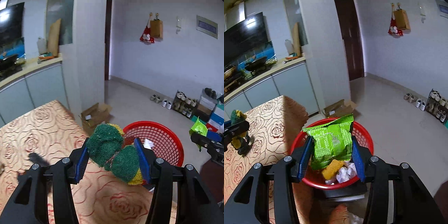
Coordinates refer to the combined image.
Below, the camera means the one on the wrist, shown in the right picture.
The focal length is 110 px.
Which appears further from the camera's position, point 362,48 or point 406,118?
point 362,48

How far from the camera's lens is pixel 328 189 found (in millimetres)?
164

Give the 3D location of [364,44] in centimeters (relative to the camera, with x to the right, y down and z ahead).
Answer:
(60.9, -141.7, 184.6)

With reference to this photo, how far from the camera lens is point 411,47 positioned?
1.059 meters

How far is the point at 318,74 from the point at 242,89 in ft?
2.697

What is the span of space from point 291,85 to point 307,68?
25.2 centimetres

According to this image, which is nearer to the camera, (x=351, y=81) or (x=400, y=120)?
(x=400, y=120)

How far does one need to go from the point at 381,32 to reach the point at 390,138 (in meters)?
1.722

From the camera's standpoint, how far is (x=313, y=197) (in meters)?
0.255

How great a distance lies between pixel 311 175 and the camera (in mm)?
259

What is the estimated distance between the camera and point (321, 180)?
275 millimetres

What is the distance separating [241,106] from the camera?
2.670ft

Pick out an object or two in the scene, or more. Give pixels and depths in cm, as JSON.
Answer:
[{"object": "bright green wrapper", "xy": [332, 143], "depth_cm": 10.1}, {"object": "basket", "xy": [366, 138], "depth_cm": 25.2}]

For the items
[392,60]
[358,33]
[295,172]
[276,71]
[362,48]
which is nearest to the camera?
[295,172]

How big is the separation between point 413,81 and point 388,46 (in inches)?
28.67

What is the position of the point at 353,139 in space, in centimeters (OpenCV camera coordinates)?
(1.8, 2.8, 10.4)

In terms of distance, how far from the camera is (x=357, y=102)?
5.014 feet

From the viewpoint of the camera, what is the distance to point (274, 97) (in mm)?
1003
